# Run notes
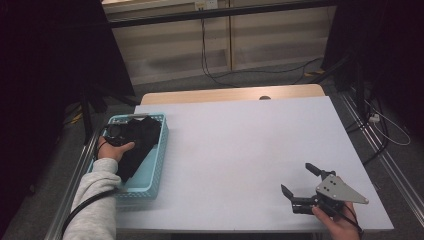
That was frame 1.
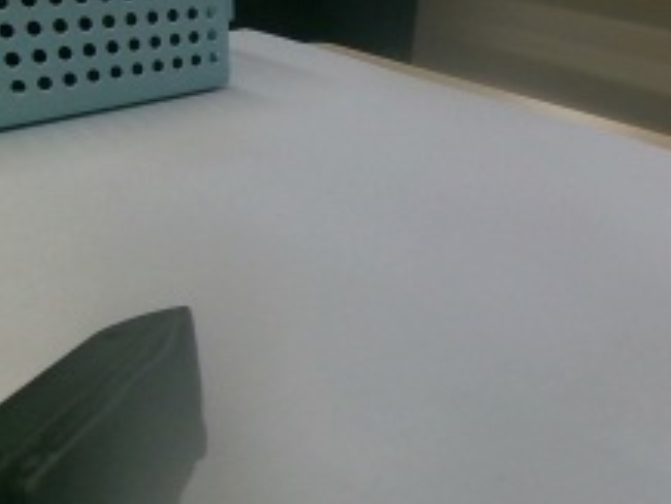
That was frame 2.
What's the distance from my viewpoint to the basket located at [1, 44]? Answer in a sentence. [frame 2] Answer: From the lens, the basket located at [1, 44] is about 41.2 centimetres away.
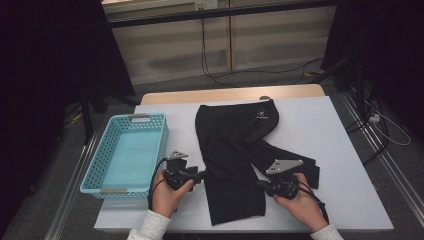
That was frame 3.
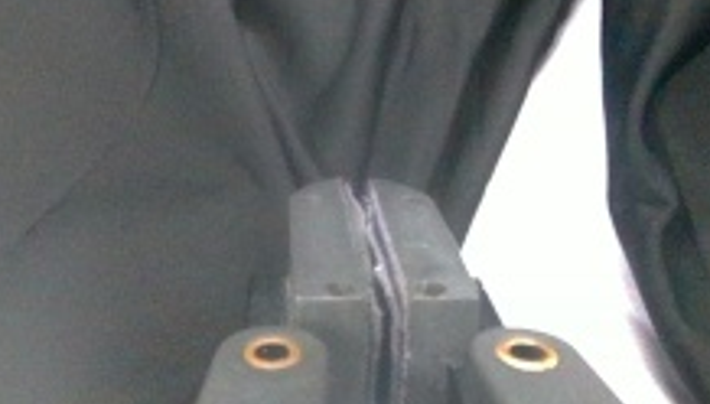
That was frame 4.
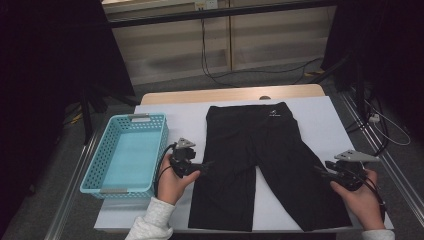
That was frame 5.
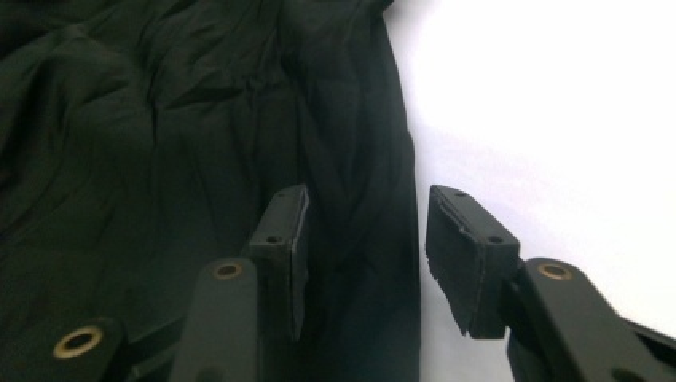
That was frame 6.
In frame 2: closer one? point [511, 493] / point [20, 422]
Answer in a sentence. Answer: Comparing point [511, 493] with point [20, 422], the nearer to the camera is point [20, 422].
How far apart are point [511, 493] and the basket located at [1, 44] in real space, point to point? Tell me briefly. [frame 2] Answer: Straight-line distance, point [511, 493] to the basket located at [1, 44]: 37.1 centimetres.
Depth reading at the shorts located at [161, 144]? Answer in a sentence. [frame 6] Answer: Along the camera's viewing axis, the shorts located at [161, 144] are 15.0 centimetres out.
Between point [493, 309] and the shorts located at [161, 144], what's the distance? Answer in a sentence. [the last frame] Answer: The distance from point [493, 309] to the shorts located at [161, 144] is 14.1 centimetres.
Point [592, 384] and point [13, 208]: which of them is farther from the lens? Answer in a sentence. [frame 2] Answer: Of point [592, 384] and point [13, 208], the more remote from the camera is point [13, 208].
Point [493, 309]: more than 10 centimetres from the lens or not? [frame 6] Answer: no
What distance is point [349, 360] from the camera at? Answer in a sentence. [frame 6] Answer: The camera sees point [349, 360] at a depth of 9.9 centimetres.
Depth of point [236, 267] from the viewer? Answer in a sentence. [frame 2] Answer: Point [236, 267] lies at roughly 29.5 centimetres from the camera.
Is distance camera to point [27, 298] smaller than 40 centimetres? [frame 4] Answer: yes
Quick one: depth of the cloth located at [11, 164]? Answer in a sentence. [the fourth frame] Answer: The scene depth at the cloth located at [11, 164] is 16.2 centimetres.
